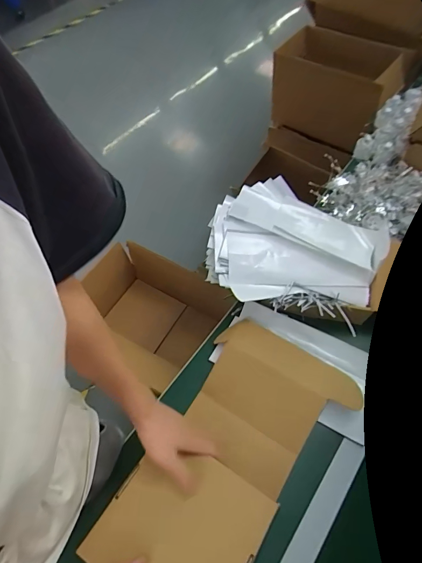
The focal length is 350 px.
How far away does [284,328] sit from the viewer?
2.245 ft

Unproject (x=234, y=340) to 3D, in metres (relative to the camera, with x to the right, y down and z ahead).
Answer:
(0.044, 0.111, 0.669)

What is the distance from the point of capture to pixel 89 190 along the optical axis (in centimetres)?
34.3

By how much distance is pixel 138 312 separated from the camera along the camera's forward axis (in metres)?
1.15

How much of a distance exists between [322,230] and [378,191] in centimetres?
20.0

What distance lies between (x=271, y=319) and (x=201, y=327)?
0.39 m

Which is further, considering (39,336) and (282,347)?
(282,347)

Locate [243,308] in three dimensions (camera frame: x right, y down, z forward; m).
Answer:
(0.066, 0.054, 0.715)

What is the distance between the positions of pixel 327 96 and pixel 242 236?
906 mm

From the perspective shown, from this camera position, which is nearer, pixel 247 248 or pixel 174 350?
pixel 247 248

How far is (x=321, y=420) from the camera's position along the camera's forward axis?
61.5 cm

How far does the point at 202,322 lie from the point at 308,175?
59.5 centimetres

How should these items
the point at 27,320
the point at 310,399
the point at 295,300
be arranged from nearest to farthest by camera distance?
the point at 27,320, the point at 310,399, the point at 295,300

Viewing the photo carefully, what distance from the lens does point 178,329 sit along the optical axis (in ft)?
3.56

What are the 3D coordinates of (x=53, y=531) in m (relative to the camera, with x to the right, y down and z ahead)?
(-0.183, 0.290, 0.412)

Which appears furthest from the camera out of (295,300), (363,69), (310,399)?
(363,69)

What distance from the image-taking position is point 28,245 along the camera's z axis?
23.3 cm

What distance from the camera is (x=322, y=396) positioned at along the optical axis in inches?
23.39

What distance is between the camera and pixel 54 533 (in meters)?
0.41

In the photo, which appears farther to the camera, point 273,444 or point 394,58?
point 394,58

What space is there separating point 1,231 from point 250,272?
0.49 metres

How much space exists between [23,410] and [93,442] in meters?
0.24

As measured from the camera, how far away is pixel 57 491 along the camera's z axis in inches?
16.03
